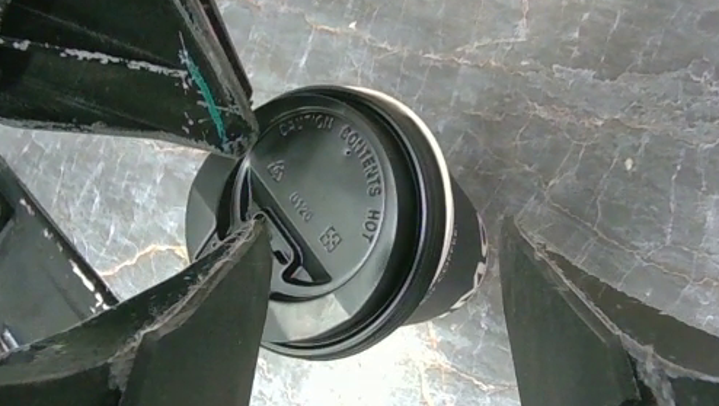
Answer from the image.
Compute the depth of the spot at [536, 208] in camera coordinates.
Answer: Approximately 289 millimetres
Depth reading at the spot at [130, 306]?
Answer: Approximately 99 millimetres
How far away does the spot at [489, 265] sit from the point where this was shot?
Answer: Approximately 293 millimetres
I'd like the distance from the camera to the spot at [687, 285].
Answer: Approximately 255 millimetres
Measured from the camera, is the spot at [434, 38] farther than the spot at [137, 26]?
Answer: Yes
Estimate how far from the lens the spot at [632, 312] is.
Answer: Approximately 91 millimetres
